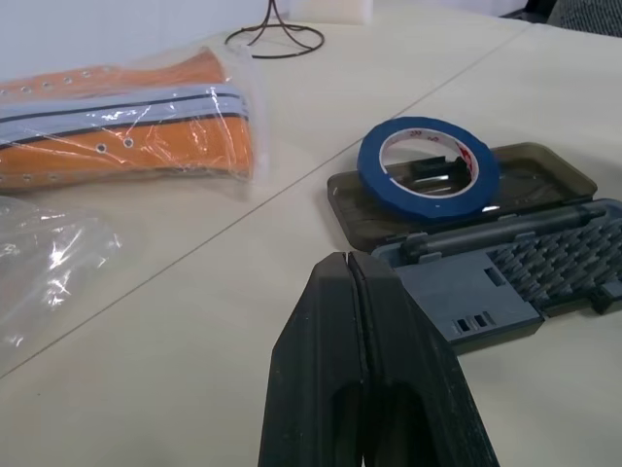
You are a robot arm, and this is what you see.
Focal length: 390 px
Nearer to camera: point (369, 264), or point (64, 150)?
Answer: point (369, 264)
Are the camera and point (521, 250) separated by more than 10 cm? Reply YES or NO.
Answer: YES
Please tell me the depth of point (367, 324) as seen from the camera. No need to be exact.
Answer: 7 cm
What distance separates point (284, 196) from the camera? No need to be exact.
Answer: 31 cm
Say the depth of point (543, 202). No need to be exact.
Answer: 29 cm
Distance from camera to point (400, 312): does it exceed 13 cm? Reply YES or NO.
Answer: NO
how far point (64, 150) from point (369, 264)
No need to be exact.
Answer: 28 cm
